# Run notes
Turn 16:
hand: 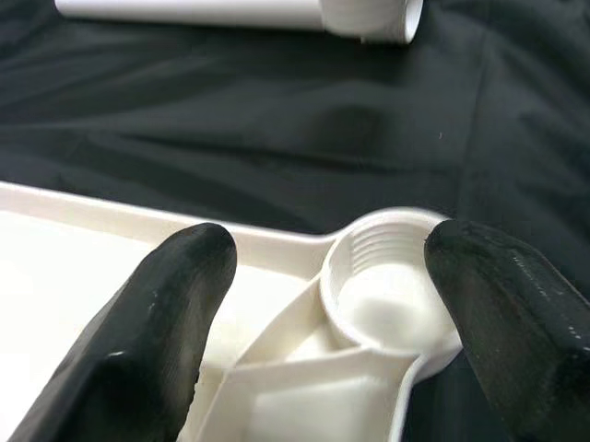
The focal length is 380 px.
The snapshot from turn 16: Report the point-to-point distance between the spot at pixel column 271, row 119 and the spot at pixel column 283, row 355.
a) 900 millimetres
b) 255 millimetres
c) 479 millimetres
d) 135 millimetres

d

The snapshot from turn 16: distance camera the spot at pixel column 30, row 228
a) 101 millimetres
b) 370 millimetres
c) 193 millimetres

c

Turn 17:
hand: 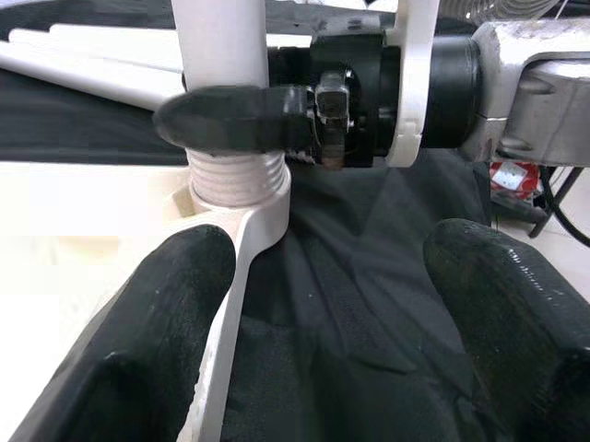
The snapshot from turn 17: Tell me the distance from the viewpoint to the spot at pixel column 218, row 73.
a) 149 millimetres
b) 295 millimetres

a

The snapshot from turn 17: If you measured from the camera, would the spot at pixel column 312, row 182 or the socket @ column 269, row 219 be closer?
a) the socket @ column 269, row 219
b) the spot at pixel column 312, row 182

a

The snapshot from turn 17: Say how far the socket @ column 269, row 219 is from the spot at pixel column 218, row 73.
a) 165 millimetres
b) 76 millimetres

b

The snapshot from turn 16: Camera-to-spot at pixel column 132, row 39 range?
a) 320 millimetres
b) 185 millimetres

a

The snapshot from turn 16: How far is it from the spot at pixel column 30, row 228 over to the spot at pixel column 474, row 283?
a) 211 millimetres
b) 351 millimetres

a

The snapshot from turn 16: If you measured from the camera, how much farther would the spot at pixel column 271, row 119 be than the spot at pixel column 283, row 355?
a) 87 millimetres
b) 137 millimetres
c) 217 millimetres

a

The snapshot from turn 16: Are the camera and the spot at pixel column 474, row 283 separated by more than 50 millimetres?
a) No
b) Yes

b

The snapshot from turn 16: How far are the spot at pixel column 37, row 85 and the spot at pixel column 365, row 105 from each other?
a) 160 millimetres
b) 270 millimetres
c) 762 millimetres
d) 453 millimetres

b

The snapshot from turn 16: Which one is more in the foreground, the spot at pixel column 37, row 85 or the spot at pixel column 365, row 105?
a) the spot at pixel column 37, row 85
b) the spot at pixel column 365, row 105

b

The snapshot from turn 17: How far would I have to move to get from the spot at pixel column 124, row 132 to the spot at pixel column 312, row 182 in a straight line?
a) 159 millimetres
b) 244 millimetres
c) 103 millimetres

a

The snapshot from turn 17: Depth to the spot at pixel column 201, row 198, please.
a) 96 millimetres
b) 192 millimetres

b

